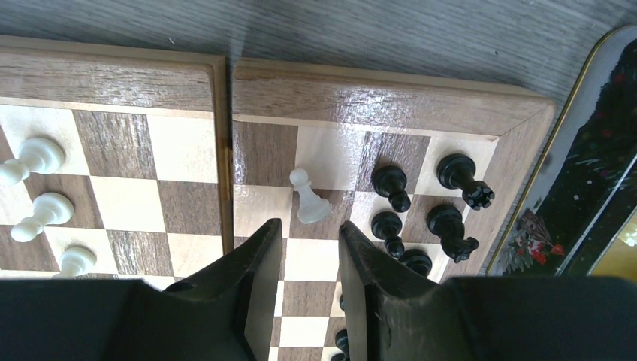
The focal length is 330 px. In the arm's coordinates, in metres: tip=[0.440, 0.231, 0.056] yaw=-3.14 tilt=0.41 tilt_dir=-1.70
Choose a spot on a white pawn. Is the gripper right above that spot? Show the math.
White pawn: pixel (315, 207)
Where the gripper would land: (307, 217)
Gap right in the picture ≈ 0.004 m
Gap up in the picture ≈ 0.005 m
Picture right, in the arm's axes = (cos(yaw), sin(yaw)) = (cos(-3.14), sin(-3.14)) = (-1.000, -0.002)
Picture up, in the arm's axes = (-sin(yaw), cos(yaw)) = (0.002, -1.000)
Move = gap right × picture right + gap up × picture up = 0.004 × (-1.000, -0.002) + 0.005 × (0.002, -1.000) = (-0.004, -0.005) m
New position = tip + move = (0.440, 0.231) + (-0.004, -0.005) = (0.436, 0.226) m
Length of the move = √((-0.004)² + (-0.005)²) = 0.006 m
Lined up (within 0.02 m)? 0.006 < 0.02, so yes
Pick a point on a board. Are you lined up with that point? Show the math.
Board: pixel (333, 120)
Where the gripper would land: (307, 217)
Gap right in the picture ≈ 0.012 m
Gap up in the picture ≈ 0.044 m
Picture right, in the arm's axes = (cos(yaw), sin(yaw)) = (cos(-3.14), sin(-3.14)) = (-1.000, -0.002)
Picture up, in the arm's axes = (-sin(yaw), cos(yaw)) = (0.002, -1.000)
Move = gap right × picture right + gap up × picture up = 0.012 × (-1.000, -0.002) + 0.044 × (0.002, -1.000) = (-0.012, -0.044) m
New position = tip + move = (0.440, 0.231) + (-0.012, -0.044) = (0.428, 0.187) m
Length of the move = √((-0.012)² + (-0.044)²) = 0.046 m
Lined up (within 0.02 m)? 0.046 ≥ 0.02, so no
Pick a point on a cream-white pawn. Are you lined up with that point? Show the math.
Cream-white pawn: pixel (40, 154)
Where the gripper would land: (307, 217)
Gap right in the picture ≈ -0.109 m
Gap up in the picture ≈ 0.034 m
Picture right, in the arm's axes = (cos(yaw), sin(yaw)) = (cos(-3.14), sin(-3.14)) = (-1.000, -0.002)
Picture up, in the arm's axes = (-sin(yaw), cos(yaw)) = (0.002, -1.000)
Move = gap right × picture right + gap up × picture up = -0.109 × (-1.000, -0.002) + 0.034 × (0.002, -1.000) = (0.109, -0.034) m
New position = tip + move = (0.440, 0.231) + (0.109, -0.034) = (0.549, 0.197) m
Length of the move = √(0.109² + (-0.034)²) = 0.114 m
Lined up (within 0.02 m)? 0.114 ≥ 0.02, so no
